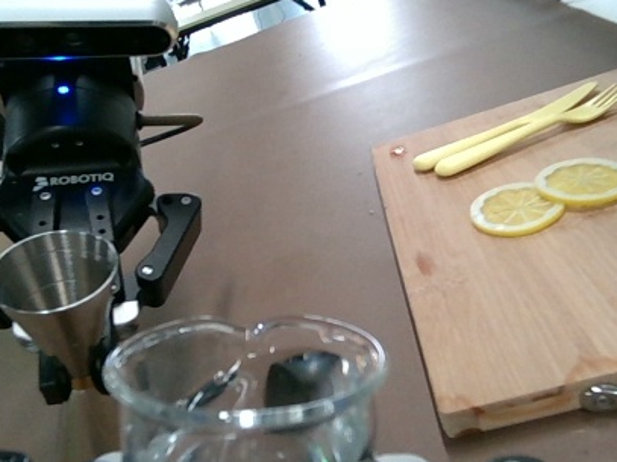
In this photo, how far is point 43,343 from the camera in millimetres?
236

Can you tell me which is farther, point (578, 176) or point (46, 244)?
point (578, 176)

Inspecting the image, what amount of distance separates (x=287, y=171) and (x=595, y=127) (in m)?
0.30

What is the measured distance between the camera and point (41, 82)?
0.993ft

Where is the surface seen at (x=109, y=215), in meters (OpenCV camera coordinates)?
(-0.100, -0.008, 0.295)

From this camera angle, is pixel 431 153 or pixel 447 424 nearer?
pixel 447 424

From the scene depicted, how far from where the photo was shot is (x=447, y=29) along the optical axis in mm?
888

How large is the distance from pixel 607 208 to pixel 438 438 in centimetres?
17.4

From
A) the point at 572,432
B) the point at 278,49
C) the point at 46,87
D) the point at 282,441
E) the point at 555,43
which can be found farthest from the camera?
the point at 278,49

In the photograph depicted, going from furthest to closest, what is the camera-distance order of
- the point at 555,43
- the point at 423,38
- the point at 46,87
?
1. the point at 423,38
2. the point at 555,43
3. the point at 46,87

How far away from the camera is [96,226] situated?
288 mm

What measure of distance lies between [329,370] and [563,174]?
253mm

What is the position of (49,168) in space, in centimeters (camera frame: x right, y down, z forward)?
(-13.5, -3.3, 30.4)

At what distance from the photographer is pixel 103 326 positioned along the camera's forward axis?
24.8cm

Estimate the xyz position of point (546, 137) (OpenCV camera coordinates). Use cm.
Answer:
(18.2, -7.2, 44.4)

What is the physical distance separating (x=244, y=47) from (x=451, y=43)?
716mm

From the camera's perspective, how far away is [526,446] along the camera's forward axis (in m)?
0.25

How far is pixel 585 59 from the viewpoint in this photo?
592 millimetres

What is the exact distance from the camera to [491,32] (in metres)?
0.80

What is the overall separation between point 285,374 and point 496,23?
772 mm

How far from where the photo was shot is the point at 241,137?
0.78 m

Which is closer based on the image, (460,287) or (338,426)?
(338,426)

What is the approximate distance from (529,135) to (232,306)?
0.26 metres
